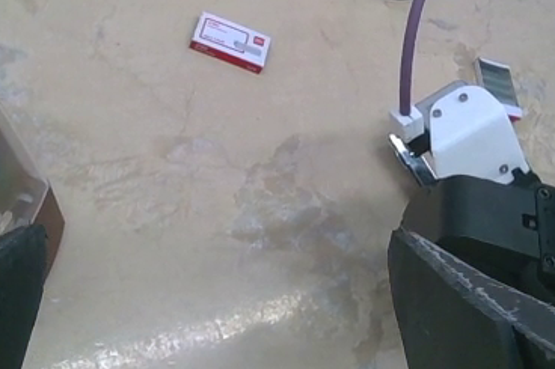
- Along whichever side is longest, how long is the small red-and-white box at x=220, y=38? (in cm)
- 6.6 cm.
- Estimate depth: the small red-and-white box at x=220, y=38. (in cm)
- 52.9 cm.
